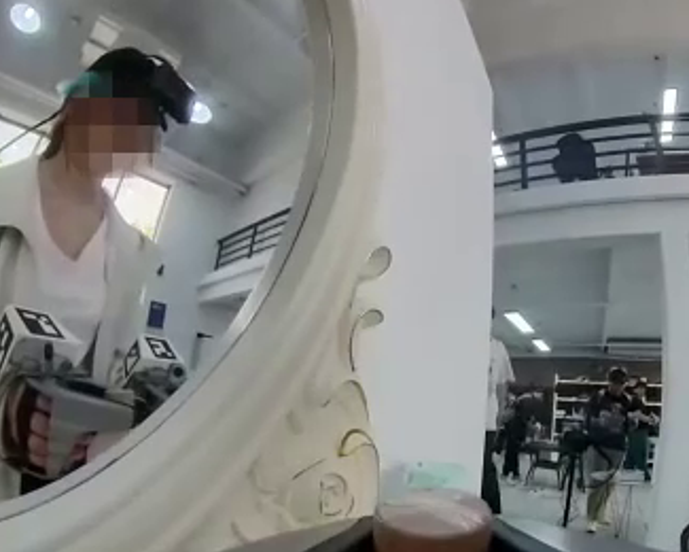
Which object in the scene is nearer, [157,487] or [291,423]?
[157,487]

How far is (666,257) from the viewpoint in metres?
1.601

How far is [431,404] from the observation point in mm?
401

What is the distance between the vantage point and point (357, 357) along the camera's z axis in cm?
27.7

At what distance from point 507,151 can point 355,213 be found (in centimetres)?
349.5

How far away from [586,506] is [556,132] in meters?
3.794

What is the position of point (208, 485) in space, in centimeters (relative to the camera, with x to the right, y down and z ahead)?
(-8.3, 11.0, 15.6)

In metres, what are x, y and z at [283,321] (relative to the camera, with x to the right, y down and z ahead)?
(-0.041, 0.029, 0.215)

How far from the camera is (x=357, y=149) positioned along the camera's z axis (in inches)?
11.53

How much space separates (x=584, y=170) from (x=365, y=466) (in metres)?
3.439

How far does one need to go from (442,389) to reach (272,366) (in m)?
0.321

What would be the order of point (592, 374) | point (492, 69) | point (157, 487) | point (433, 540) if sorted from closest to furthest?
point (433, 540), point (157, 487), point (592, 374), point (492, 69)

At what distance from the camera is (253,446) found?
0.181 meters

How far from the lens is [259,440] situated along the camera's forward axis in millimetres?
185

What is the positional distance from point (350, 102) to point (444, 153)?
277mm

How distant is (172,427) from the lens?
16.3 cm

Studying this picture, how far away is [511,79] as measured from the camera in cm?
368.5

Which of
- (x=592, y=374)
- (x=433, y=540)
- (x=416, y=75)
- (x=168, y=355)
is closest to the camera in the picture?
(x=433, y=540)

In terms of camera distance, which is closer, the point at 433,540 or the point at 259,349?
the point at 433,540

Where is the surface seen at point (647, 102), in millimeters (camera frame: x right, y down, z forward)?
(3425, -2434, 2774)

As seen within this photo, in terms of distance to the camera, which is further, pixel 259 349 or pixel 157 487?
pixel 259 349

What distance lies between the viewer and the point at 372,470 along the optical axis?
0.839 feet

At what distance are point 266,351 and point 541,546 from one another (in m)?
0.180
